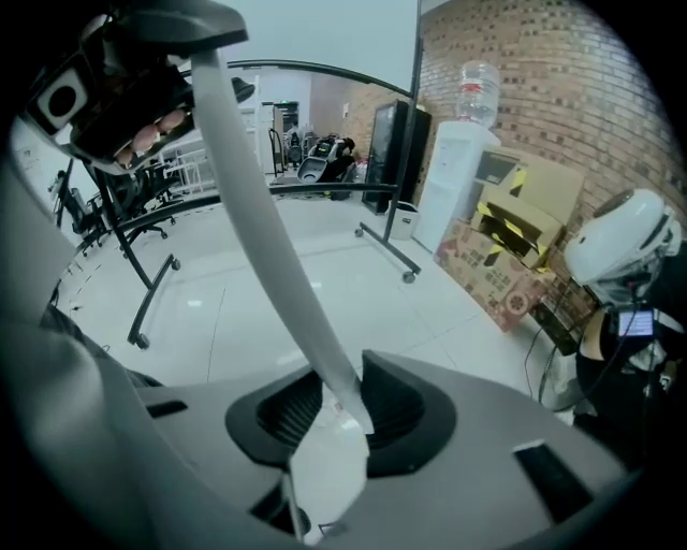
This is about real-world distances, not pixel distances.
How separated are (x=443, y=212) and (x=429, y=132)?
0.962 meters

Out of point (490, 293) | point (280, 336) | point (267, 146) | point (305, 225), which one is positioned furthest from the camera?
point (267, 146)

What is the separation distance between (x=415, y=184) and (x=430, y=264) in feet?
3.236

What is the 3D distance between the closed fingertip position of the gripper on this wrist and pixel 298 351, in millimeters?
448

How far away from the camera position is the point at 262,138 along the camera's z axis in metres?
2.325

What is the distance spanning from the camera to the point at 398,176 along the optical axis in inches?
26.93

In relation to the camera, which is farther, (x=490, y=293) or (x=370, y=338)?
(x=490, y=293)

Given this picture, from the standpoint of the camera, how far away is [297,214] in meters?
1.390

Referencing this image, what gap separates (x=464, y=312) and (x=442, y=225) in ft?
1.748

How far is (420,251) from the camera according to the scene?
3.406 ft

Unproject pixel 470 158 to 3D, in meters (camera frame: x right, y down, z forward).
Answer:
(0.676, -0.595, 0.612)

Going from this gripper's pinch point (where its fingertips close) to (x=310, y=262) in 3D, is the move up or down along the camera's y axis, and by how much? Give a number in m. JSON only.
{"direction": "up", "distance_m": 0.101}

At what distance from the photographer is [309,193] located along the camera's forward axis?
1.846 meters

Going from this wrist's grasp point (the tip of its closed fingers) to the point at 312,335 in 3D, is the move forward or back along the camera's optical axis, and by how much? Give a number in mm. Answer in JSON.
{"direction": "back", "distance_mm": 34}

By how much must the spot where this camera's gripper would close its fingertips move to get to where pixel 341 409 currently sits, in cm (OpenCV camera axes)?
(0.7, 32.0, 25.3)

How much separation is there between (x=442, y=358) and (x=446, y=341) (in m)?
0.080

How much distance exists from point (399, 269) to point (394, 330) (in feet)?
1.302

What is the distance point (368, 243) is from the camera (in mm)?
1058

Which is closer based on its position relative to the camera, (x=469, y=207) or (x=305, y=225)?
(x=469, y=207)

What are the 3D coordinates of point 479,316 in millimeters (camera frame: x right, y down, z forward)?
(660, 215, 628)

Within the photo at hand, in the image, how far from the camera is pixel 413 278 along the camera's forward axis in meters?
0.759

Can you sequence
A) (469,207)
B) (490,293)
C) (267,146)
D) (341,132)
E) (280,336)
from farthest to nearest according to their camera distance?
(341,132)
(267,146)
(469,207)
(490,293)
(280,336)

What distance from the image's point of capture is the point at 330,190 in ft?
1.982

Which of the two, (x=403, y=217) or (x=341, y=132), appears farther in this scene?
(x=341, y=132)

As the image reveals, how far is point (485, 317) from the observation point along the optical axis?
62.2 centimetres

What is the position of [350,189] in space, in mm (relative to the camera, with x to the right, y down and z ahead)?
(35, -341, 631)

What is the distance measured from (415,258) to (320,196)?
1.453 m
